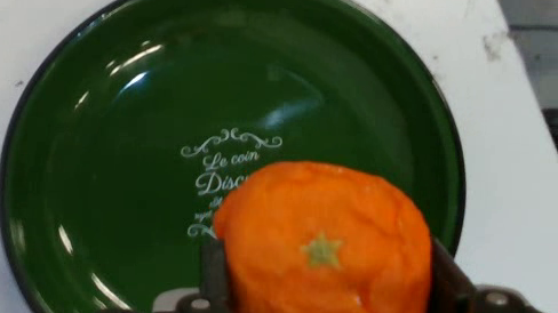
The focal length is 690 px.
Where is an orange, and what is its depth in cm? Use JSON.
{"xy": [327, 245], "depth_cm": 15.8}
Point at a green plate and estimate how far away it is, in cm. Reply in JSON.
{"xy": [206, 79], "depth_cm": 38.1}
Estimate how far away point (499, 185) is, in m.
0.350
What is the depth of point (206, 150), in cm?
36.8
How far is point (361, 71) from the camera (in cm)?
36.0
